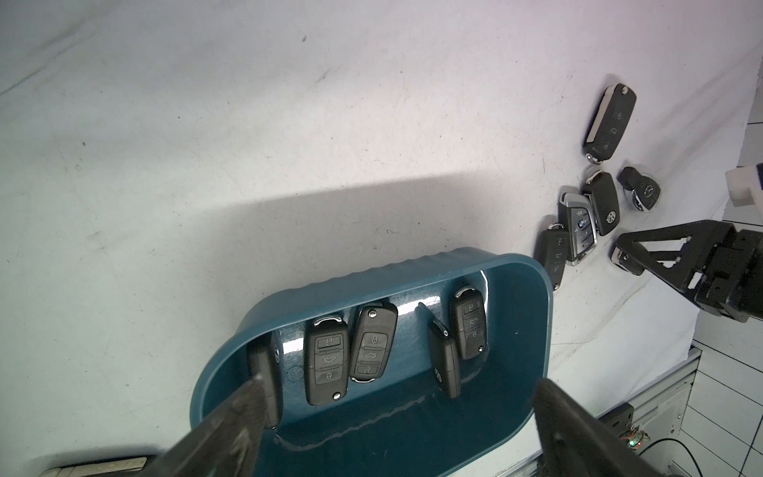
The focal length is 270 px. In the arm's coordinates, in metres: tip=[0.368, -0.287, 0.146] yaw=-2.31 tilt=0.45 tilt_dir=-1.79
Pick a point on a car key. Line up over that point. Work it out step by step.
Car key: pixel (327, 345)
Going straight down, the gripper lands at: (348, 308)
Error right in the image ~ -0.006 m
Error up in the image ~ -0.048 m
Image right, in the arm's axes = (cos(yaw), sin(yaw)) = (cos(-2.31), sin(-2.31)) = (-0.674, -0.739)
Image up, in the arm's axes = (-sin(yaw), cos(yaw)) = (0.739, -0.674)
Move = error right * image right + error up * image up = -0.006 * (-0.674, -0.739) + (-0.048) * (0.739, -0.674) = (-0.031, 0.037) m
Goal = tip + move = (0.368, -0.287) + (-0.031, 0.037) = (0.337, -0.250) m
Length of the move = sqrt((-0.031)**2 + 0.037**2) = 0.048 m
Already lined up (within 0.02 m)? 0.048 >= 0.02, so no
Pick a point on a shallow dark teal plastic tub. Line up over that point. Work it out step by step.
Shallow dark teal plastic tub: pixel (393, 429)
Going straight down, the gripper lands at: (348, 308)
Error right in the image ~ 0.045 m
Error up in the image ~ -0.139 m
Image right, in the arm's axes = (cos(yaw), sin(yaw)) = (cos(-2.31), sin(-2.31)) = (-0.674, -0.739)
Image up, in the arm's axes = (-sin(yaw), cos(yaw)) = (0.739, -0.674)
Move = error right * image right + error up * image up = 0.045 * (-0.674, -0.739) + (-0.139) * (0.739, -0.674) = (-0.133, 0.060) m
Goal = tip + move = (0.368, -0.287) + (-0.133, 0.060) = (0.235, -0.227) m
Length of the move = sqrt((-0.133)**2 + 0.060**2) = 0.146 m
Already lined up (within 0.02 m)? 0.146 >= 0.02, so no
